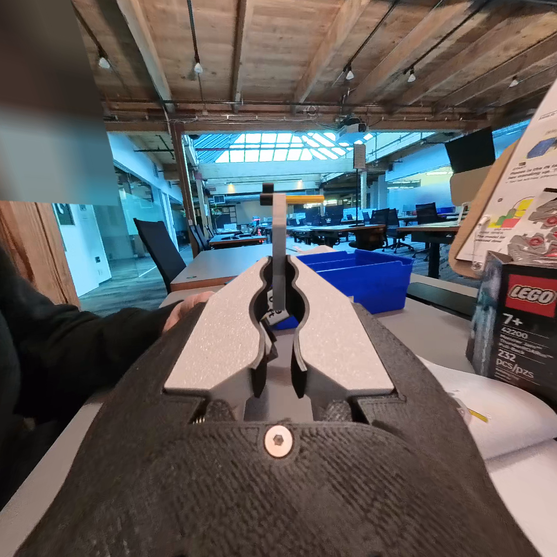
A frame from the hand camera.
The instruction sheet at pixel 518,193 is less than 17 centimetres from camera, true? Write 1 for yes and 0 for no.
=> 0
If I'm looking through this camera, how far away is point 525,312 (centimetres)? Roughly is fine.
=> Approximately 19 centimetres
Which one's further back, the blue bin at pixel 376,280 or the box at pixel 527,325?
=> The blue bin
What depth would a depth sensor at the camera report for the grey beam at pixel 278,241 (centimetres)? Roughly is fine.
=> Approximately 13 centimetres
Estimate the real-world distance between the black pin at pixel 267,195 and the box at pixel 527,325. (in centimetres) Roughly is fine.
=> Approximately 24 centimetres
